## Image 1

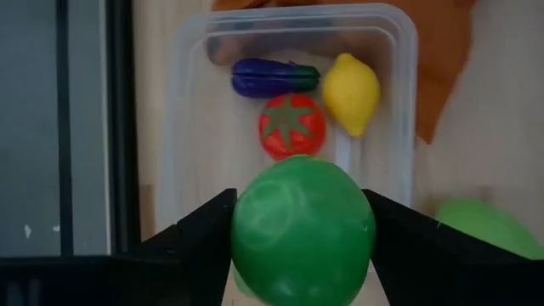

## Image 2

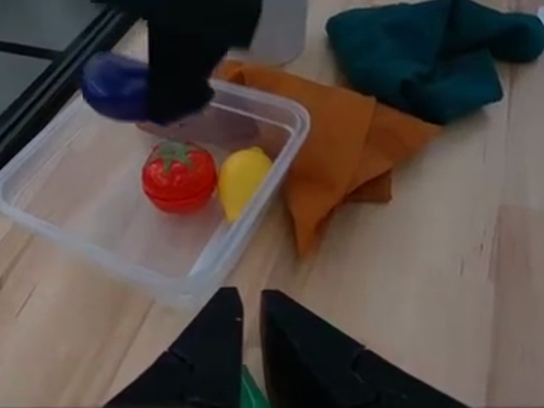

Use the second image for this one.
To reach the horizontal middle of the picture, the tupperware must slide right.
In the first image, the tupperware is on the right.
